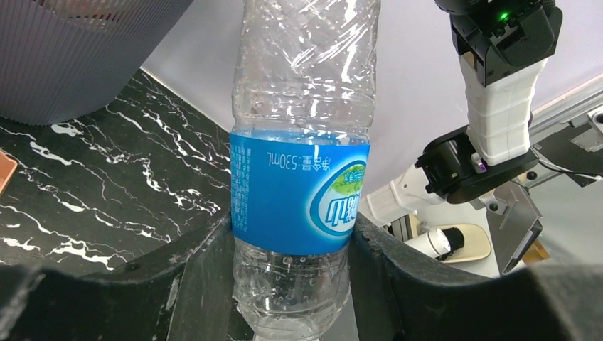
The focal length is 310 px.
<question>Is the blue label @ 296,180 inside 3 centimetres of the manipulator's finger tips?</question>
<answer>Nope</answer>
